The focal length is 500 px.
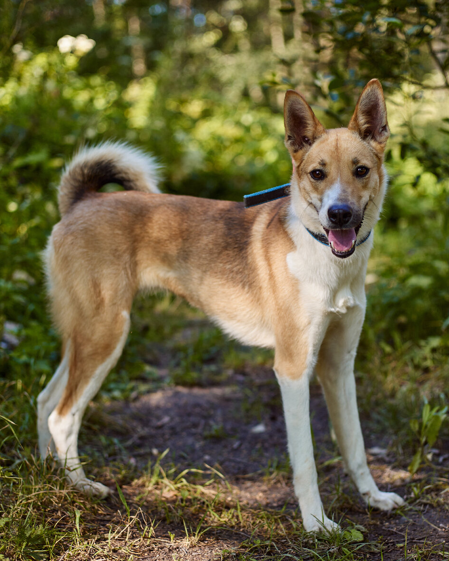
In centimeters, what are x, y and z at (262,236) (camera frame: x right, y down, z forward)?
(21, -25, 280)

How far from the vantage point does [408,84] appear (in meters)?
3.34

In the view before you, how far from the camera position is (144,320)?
4.94 m

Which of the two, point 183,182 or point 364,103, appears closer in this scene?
point 364,103

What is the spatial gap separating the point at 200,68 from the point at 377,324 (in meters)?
15.0

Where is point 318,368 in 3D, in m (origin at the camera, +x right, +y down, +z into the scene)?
(0.53, 0.50, 2.84)

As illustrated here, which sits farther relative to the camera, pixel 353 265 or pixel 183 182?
pixel 183 182

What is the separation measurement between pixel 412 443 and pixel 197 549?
1.49m

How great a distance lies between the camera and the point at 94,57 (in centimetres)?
1376

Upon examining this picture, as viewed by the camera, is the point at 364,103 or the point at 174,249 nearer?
the point at 364,103

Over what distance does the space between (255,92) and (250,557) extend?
17966mm

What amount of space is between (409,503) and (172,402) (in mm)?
1786

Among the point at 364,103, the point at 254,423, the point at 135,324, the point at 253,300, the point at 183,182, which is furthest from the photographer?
the point at 183,182

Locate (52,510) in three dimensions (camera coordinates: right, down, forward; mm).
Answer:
(-813, 1088, 2376)

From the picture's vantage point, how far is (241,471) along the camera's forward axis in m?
3.06

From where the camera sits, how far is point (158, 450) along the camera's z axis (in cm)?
325

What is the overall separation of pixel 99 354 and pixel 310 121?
167cm

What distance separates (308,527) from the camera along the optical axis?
2.39 meters

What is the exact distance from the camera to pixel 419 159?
3.53 metres

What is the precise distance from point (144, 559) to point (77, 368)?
3.49ft

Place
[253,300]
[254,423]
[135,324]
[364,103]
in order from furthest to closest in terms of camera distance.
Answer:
[135,324] > [254,423] > [253,300] > [364,103]

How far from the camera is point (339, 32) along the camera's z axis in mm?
3143

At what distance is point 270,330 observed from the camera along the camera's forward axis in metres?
2.78
